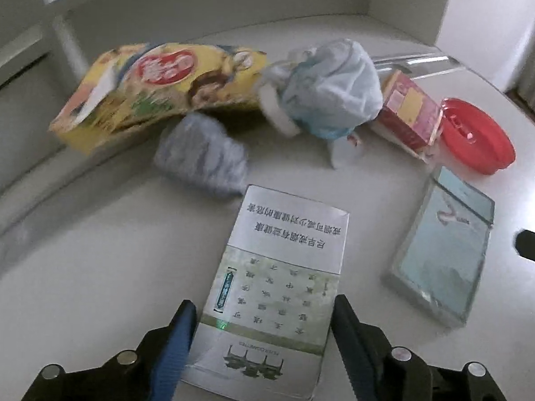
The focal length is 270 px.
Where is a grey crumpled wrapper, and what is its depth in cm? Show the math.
Pixel: (206, 159)
Opposite edges: (192, 187), (221, 124)
Span in the image = sqrt((221 - 192)**2 + (187 - 124)**2) = 69 px
Physical span ~ 3.8 cm
Distance = focal length * physical span / span in the image = 270 * 3.8 / 69 = 14.9 cm
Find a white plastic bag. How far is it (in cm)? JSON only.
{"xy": [327, 88], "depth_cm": 13.2}
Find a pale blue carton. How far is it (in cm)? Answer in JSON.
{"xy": [443, 248], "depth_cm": 12.8}
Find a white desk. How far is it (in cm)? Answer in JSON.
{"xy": [81, 311], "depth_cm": 12.5}
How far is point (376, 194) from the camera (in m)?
0.160
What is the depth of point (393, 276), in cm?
12.6
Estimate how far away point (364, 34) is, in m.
0.301
